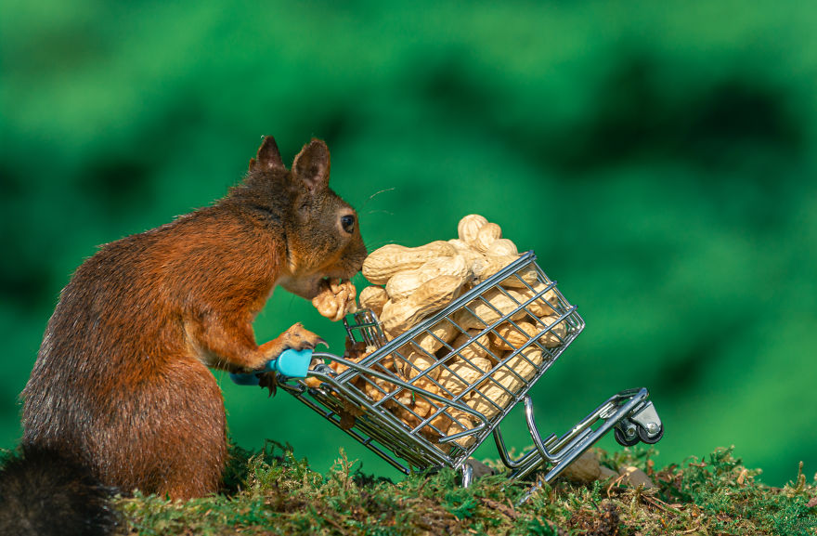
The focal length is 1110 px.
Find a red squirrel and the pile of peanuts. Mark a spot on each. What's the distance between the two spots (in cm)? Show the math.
Red squirrel: pixel (183, 326), depth ~ 47.6 cm
Pile of peanuts: pixel (459, 335), depth ~ 48.4 cm
Gap in the image plane ~ 11.9 cm
Depth gap = 48.4 - 47.6 = 0.8 cm
Straight-line distance = sqrt(gap in the image plane**2 + depth gap**2) = sqrt(11.9**2 + 0.8**2) = 11.9 cm
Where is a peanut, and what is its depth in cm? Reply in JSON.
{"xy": [401, 259], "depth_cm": 48.3}
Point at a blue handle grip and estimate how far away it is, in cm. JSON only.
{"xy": [280, 366], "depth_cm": 46.1}
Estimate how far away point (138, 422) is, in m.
0.45
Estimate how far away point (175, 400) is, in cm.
45.6
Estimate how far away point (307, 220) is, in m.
0.53
